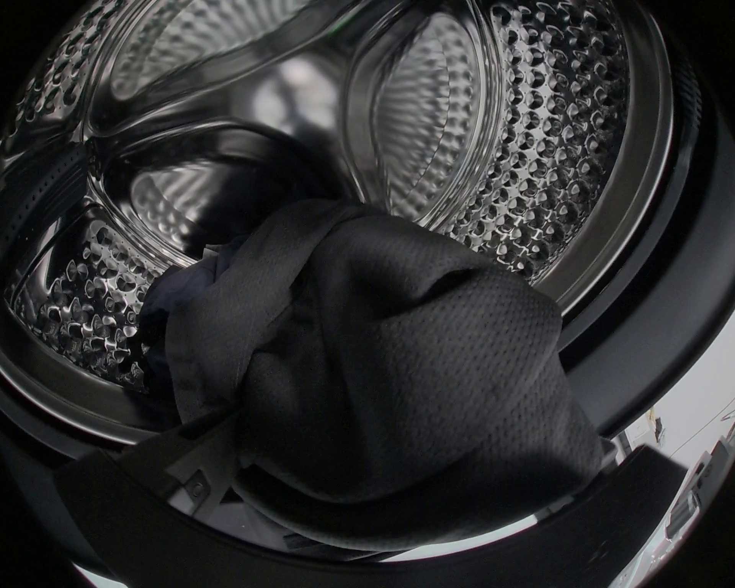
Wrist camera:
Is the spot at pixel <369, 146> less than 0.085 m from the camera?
no
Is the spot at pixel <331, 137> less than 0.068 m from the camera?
no
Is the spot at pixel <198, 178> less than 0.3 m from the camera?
yes
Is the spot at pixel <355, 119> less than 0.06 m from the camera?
no
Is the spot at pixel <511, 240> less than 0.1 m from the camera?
no
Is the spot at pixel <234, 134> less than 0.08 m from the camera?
no
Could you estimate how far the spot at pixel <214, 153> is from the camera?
0.128 m
